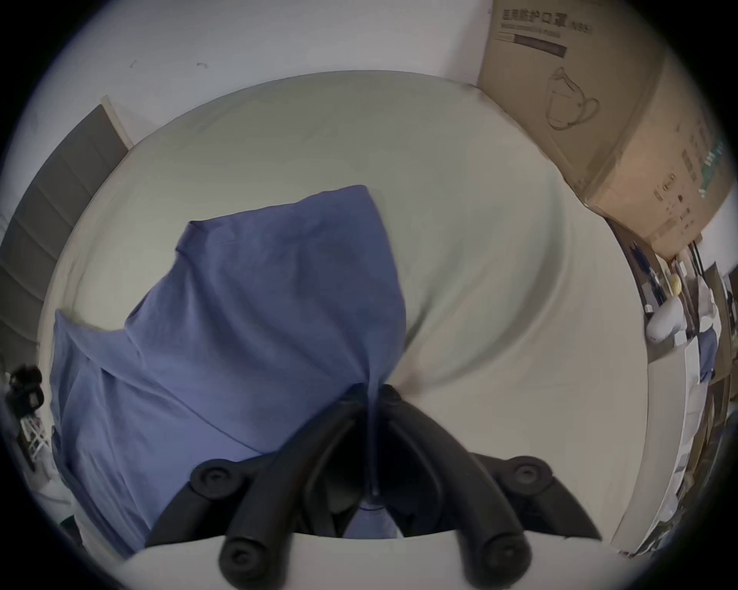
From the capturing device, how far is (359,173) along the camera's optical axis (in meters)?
0.17

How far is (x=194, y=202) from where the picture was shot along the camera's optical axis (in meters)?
0.17

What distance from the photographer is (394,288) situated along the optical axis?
12.6cm

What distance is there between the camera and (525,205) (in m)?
0.17

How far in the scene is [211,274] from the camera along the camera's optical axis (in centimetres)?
13.0

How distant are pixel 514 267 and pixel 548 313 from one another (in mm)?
43

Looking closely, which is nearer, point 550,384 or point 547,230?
point 550,384

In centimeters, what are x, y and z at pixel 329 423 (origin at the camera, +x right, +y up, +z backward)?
(-1.5, -4.8, -7.3)

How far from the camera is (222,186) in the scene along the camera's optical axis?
0.567 feet

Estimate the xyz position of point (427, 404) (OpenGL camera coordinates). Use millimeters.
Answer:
(31, -57, -102)

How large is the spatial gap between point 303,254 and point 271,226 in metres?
0.04

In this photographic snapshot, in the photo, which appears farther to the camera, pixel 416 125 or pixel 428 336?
pixel 416 125

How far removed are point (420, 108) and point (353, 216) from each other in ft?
0.90

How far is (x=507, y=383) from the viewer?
104 mm

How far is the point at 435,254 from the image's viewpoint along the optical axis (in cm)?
13.8

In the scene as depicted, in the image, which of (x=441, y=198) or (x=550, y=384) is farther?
(x=441, y=198)

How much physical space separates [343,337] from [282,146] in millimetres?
223

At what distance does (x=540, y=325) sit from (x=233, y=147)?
0.38m

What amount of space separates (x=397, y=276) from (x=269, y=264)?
0.08 meters

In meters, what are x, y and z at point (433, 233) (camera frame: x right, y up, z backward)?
(0.045, 0.043, -0.145)

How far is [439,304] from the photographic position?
0.12 metres

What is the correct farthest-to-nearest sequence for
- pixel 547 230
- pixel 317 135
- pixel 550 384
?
pixel 317 135, pixel 547 230, pixel 550 384

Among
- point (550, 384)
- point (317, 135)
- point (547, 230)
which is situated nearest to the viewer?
point (550, 384)
